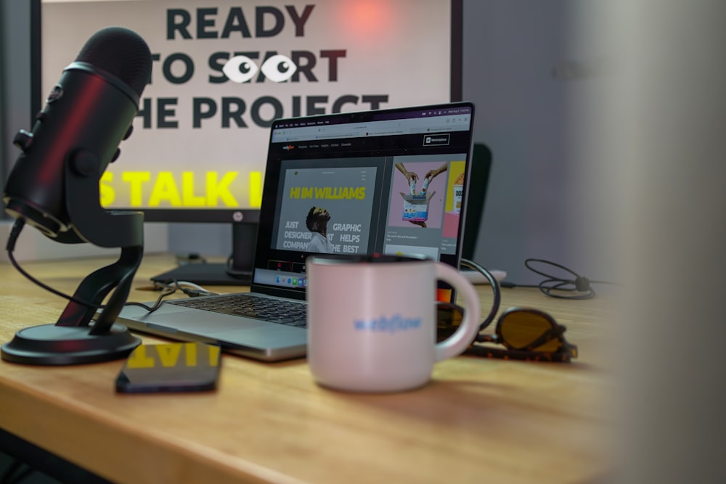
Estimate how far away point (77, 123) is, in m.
0.521
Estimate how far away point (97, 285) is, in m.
0.539
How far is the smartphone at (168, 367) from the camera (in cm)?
46.4
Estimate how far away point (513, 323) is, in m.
0.533
